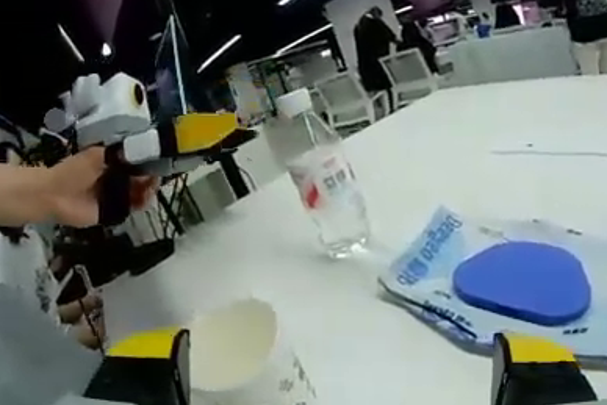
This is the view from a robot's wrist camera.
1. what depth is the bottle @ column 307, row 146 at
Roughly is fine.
It's roughly 30 centimetres from the lens.
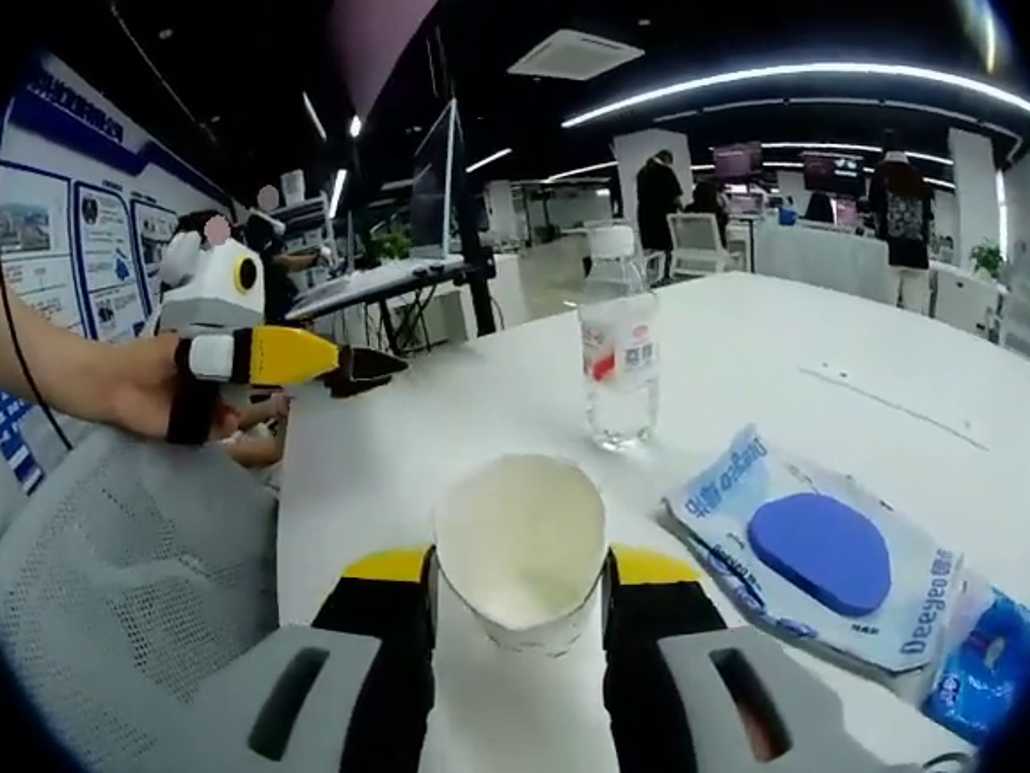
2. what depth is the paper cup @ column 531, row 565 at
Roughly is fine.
It's roughly 10 centimetres from the lens.
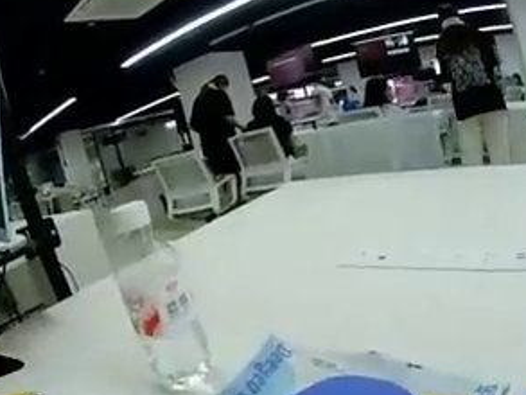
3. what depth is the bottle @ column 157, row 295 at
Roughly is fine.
It's roughly 31 centimetres from the lens.
